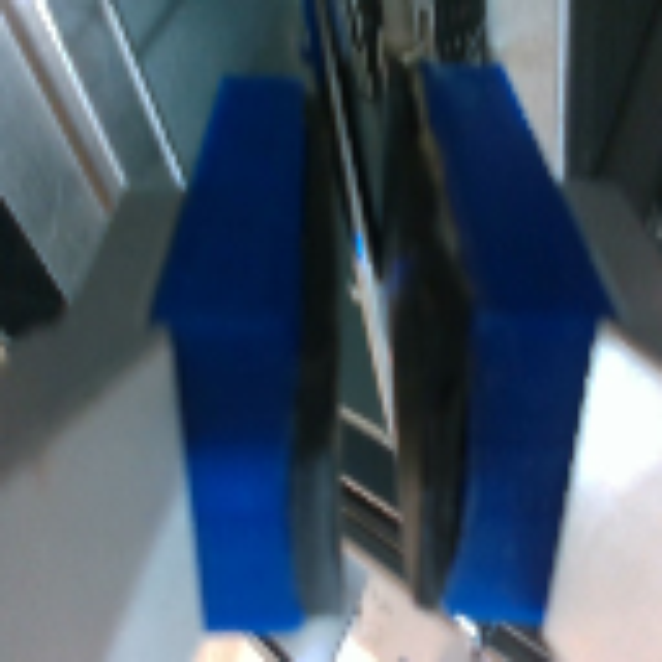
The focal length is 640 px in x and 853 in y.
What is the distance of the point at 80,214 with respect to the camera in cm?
13.0

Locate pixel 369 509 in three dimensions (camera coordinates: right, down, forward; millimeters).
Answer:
(9, 33, 154)

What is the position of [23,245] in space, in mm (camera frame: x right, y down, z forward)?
(-59, -12, 123)

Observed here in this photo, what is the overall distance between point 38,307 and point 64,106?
0.030 m

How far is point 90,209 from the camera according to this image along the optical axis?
13.1cm

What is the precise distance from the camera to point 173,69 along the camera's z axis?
145 mm

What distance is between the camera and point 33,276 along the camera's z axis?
126 millimetres

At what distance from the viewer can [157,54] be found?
14.0 centimetres

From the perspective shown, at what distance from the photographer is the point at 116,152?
12.9cm

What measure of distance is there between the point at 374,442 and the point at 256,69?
79mm

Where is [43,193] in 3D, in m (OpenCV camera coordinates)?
(-0.055, -0.019, 0.123)

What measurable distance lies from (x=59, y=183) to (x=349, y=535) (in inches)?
3.44

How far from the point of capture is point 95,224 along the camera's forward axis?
13.3 centimetres

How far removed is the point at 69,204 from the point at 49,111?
0.046ft

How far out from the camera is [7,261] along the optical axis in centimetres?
12.2

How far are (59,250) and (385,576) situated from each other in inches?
3.54

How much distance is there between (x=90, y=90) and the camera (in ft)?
0.402
